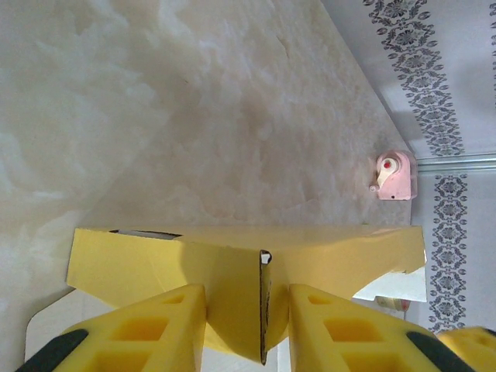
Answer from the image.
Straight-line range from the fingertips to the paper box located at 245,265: 0.015 meters.
